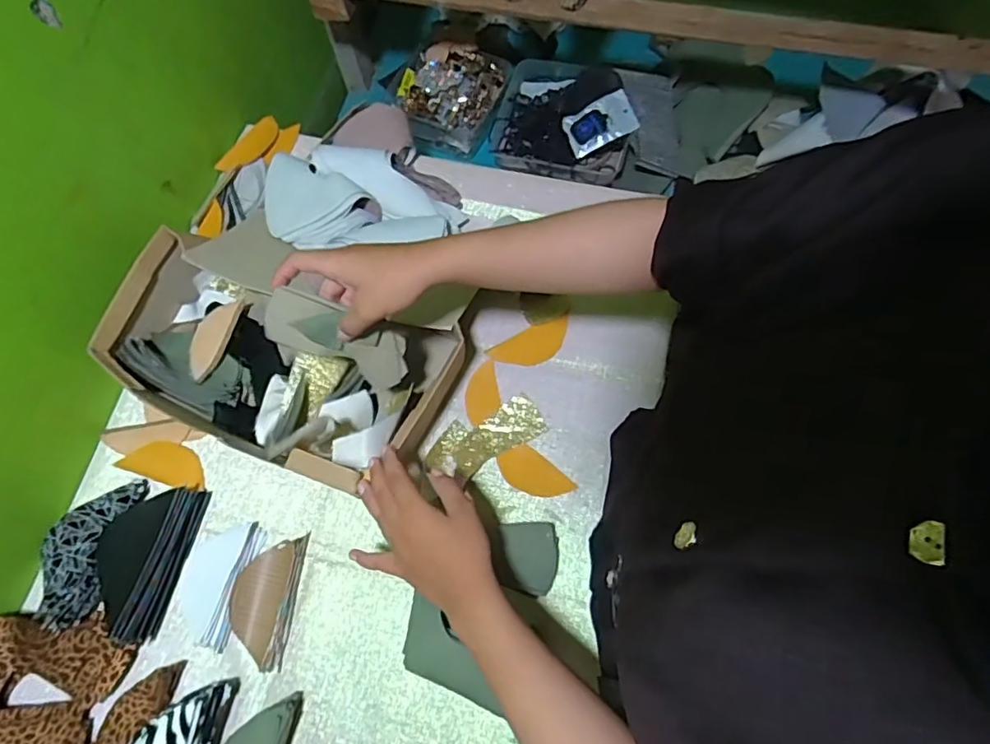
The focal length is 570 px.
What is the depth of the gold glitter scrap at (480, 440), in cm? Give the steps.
Edges: (428, 470), (534, 403)
Real size ≈ 13.7 cm
Size in pixels = √((534 - 428)² + (470 - 403)²) = 125 px
Depth = focal length × real size / size in pixels = 570 × 13.7 / 125 = 62.5 cm
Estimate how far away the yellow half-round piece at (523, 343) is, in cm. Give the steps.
Edges: (492, 359), (567, 317)
Real size ≈ 10.2 cm
Size in pixels = √((567 - 492)² + (359 - 317)²) = 86 px
Depth = focal length × real size / size in pixels = 570 × 10.2 / 86 = 67.6 cm
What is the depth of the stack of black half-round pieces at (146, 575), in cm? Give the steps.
Edges: (183, 487), (120, 642)
Real size ≈ 17.2 cm
Size in pixels = √((183 - 120)² + (642 - 487)²) = 167 px
Depth = focal length × real size / size in pixels = 570 × 17.2 / 167 = 58.7 cm
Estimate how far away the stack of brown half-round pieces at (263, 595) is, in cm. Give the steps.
Edges: (287, 540), (261, 672)
Real size ≈ 13.5 cm
Size in pixels = √((287 - 261)² + (672 - 540)²) = 135 px
Depth = focal length × real size / size in pixels = 570 × 13.5 / 135 = 57.0 cm
